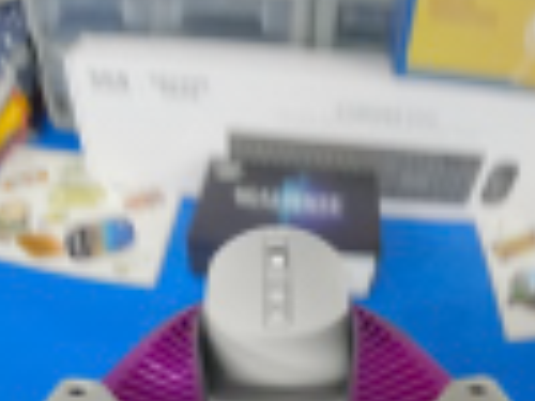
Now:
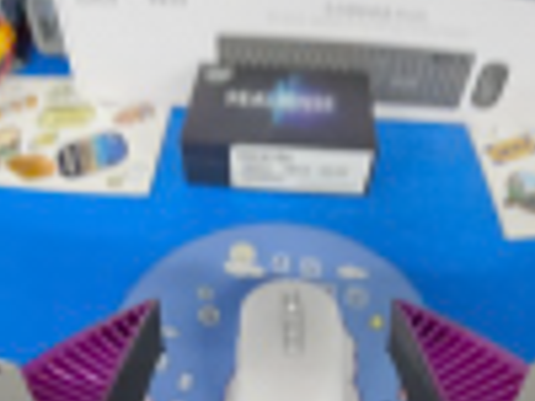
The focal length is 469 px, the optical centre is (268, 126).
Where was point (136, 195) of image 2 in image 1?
[141, 284]
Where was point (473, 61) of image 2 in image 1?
[483, 160]
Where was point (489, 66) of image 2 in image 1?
[499, 164]
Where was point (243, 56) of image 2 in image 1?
[253, 153]
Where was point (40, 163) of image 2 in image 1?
[49, 242]
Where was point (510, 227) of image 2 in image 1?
[512, 327]
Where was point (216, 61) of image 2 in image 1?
[227, 157]
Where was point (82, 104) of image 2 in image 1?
[93, 184]
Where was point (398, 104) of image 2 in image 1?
[407, 200]
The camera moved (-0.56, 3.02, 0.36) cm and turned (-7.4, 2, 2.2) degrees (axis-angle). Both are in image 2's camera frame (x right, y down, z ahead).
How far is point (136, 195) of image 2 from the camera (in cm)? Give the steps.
Same point in image 1: (141, 284)
Lens distortion: too large to triangulate
Depth ≈ 35.8 cm
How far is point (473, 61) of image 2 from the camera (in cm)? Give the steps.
Same point in image 1: (483, 160)
Lens distortion: too large to triangulate
Depth ≈ 37.6 cm
